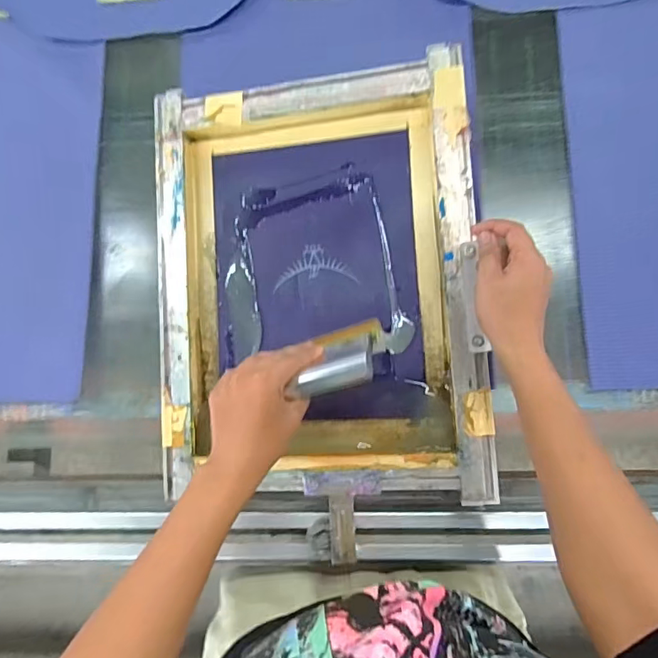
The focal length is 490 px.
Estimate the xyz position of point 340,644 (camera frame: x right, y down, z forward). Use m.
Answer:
(0.008, 0.221, 0.344)

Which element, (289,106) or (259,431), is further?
(289,106)

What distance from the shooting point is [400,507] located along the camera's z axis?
0.579 m

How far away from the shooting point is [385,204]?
1.917 feet

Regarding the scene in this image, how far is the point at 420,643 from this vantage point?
1.117 ft

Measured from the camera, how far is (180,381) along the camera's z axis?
1.921ft

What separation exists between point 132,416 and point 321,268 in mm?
309

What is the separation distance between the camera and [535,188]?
0.632 metres

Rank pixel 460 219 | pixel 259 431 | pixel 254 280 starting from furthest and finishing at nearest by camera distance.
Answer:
pixel 254 280 > pixel 460 219 > pixel 259 431

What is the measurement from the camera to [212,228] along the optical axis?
62.5 centimetres

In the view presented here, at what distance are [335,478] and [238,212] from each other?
34.0cm

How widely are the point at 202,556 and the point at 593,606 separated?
29.4cm

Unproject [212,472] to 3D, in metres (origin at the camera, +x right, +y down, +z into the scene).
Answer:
(-0.100, 0.122, 0.419)

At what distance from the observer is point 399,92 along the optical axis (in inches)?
22.63

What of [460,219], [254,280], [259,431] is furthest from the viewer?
[254,280]

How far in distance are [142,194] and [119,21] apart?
26.7 cm

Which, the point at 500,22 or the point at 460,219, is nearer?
the point at 460,219

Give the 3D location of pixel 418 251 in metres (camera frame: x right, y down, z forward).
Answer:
(0.103, -0.089, 0.573)

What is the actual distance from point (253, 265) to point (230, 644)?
0.427 metres

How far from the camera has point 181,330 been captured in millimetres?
590

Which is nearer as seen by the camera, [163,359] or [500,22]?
[163,359]

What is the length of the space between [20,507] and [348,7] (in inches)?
30.78

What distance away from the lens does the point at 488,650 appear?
0.375 m
